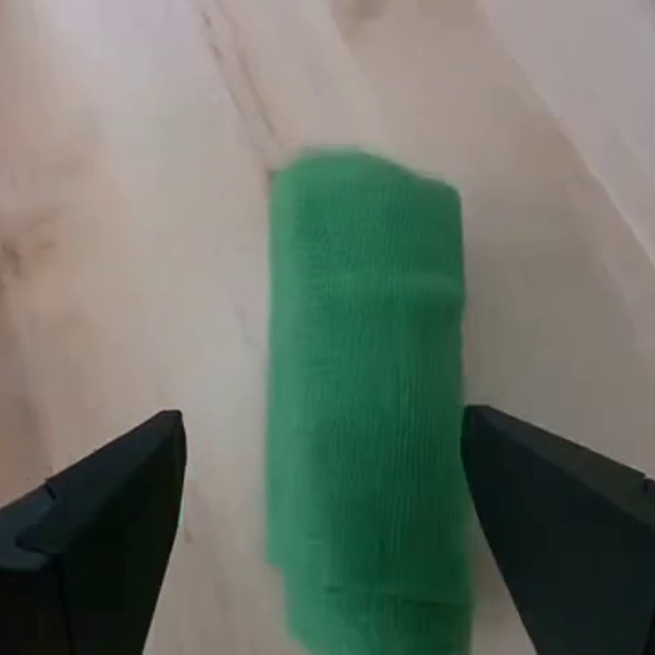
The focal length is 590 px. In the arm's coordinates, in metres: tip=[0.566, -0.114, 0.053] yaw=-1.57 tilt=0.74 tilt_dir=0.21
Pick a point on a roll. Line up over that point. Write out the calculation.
Roll: at (366, 364)
Where the gripper would land: (336, 447)
Error right in the picture ≈ 0.007 m
Error up in the picture ≈ 0.017 m
Picture right, in the arm's axes = (cos(yaw), sin(yaw)) = (cos(-1.57), sin(-1.57)) = (0.001, -1.000)
Picture up, in the arm's axes = (-sin(yaw), cos(yaw)) = (1.000, 0.001)
Move = error right · picture right + error up · picture up = 0.007 · (0.001, -1.000) + 0.017 · (1.000, 0.001) = (0.017, -0.007) m
New position = tip + move = (0.566, -0.114) + (0.017, -0.007) = (0.583, -0.121) m
Length of the move = √(0.017² + (-0.007)²) = 0.018 m
Lined up already (within 0.02 m)? 0.018 < 0.02, so yes
